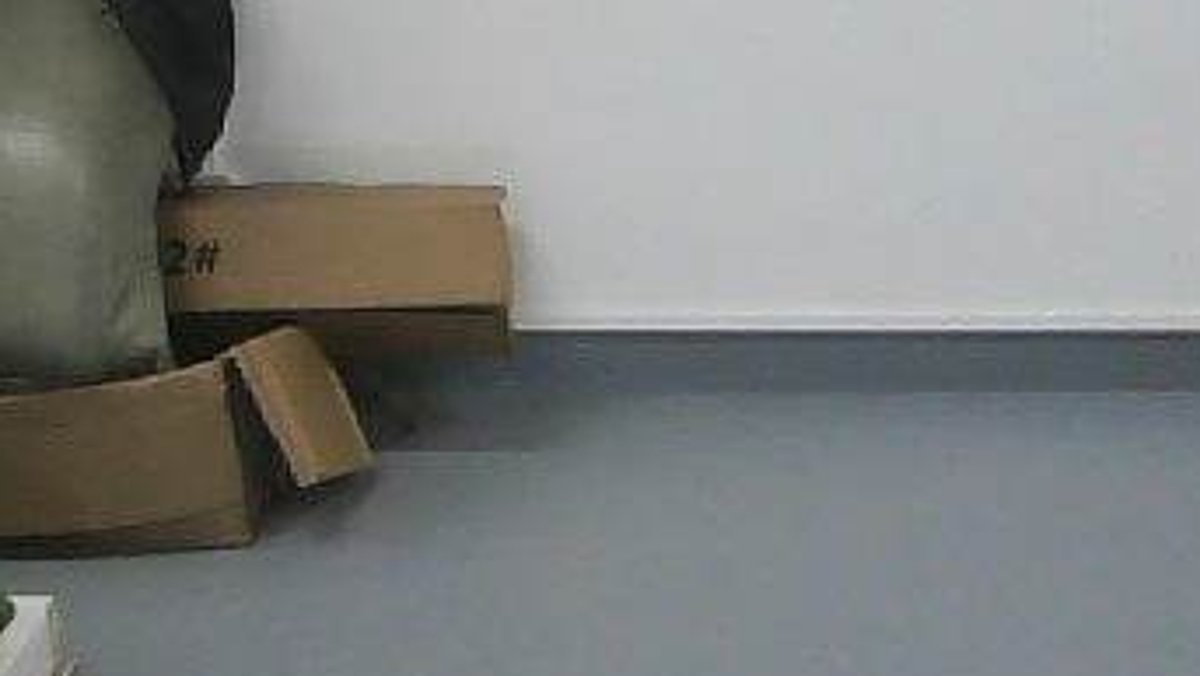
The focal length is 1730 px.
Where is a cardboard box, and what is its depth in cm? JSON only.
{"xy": [386, 271], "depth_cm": 236.7}
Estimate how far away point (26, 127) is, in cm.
210.3
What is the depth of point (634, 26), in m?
2.536
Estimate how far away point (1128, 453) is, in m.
2.518
